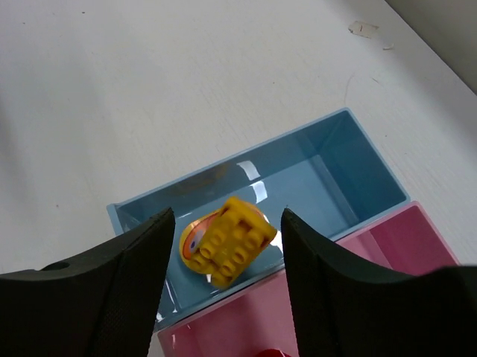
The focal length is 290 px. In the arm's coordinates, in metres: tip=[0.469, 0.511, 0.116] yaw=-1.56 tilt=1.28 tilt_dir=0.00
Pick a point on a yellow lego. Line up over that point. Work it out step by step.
Yellow lego: at (220, 243)
Spot straight below the gripper: (226, 230)
Gap right in the picture: about -0.003 m
Gap up in the picture: about -0.008 m
Picture right, in the arm's axes = (cos(yaw), sin(yaw)) = (cos(-1.56), sin(-1.56)) = (0.011, -1.000)
Picture up, in the arm's axes = (-sin(yaw), cos(yaw)) = (1.000, 0.011)
Move = gap right * picture right + gap up * picture up = -0.003 * (0.011, -1.000) + (-0.008) * (1.000, 0.011) = (-0.008, 0.003) m
Goal = tip + move = (0.469, 0.511) + (-0.008, 0.003) = (0.461, 0.514) m
Distance to move = sqrt((-0.008)^2 + 0.003^2) = 0.009 m
Lined up before the move (within 0.02 m)? 0.009 < 0.02, so yes
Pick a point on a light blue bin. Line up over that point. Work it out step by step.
Light blue bin: at (322, 170)
Spot straight below the gripper: (226, 230)
Gap right in the picture: about 0.082 m
Gap up in the picture: about 0.066 m
Picture right, in the arm's axes = (cos(yaw), sin(yaw)) = (cos(-1.56), sin(-1.56)) = (0.011, -1.000)
Picture up, in the arm's axes = (-sin(yaw), cos(yaw)) = (1.000, 0.011)
Move = gap right * picture right + gap up * picture up = 0.082 * (0.011, -1.000) + 0.066 * (1.000, 0.011) = (0.067, -0.081) m
Goal = tip + move = (0.469, 0.511) + (0.067, -0.081) = (0.536, 0.430) m
Distance to move = sqrt(0.067^2 + (-0.081)^2) = 0.105 m
Lined up before the move (within 0.02 m)? 0.105 >= 0.02, so no
